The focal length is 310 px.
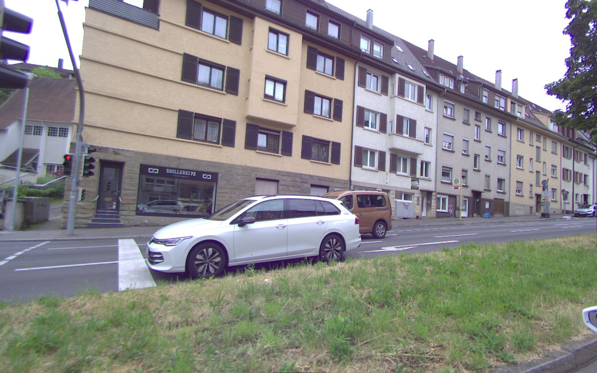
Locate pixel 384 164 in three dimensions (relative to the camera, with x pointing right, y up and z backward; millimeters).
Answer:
(6700, 1848, -24444)

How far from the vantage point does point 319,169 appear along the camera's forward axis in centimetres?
2116

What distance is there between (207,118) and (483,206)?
2860 cm

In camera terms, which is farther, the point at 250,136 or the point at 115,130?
the point at 250,136

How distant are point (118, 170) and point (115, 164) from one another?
11.7 inches

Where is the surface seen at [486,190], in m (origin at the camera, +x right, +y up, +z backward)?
(19.44, -0.19, -32.01)

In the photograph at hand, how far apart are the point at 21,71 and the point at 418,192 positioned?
26.7m

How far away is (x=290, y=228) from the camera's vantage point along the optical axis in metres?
6.07

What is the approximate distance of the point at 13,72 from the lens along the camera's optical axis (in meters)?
2.94

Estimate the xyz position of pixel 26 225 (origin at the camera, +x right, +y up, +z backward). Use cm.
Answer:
(-1204, -154, -1344)

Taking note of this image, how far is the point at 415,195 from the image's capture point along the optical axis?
85.8ft

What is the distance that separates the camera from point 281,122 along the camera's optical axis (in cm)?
1944

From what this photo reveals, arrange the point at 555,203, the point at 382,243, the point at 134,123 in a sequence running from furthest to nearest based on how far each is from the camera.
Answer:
1. the point at 555,203
2. the point at 134,123
3. the point at 382,243

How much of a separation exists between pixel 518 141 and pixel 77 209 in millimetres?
42155

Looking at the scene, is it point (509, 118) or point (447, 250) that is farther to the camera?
point (509, 118)

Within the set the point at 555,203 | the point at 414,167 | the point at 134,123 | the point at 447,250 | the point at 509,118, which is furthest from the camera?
the point at 555,203

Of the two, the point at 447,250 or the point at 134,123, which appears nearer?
the point at 447,250

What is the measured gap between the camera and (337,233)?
668 centimetres

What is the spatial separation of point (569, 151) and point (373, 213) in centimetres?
4759

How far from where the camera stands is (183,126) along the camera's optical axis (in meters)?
16.6

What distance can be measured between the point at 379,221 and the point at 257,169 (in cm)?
927

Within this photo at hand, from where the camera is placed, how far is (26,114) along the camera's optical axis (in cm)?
3857

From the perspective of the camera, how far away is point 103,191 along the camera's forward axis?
49.7ft
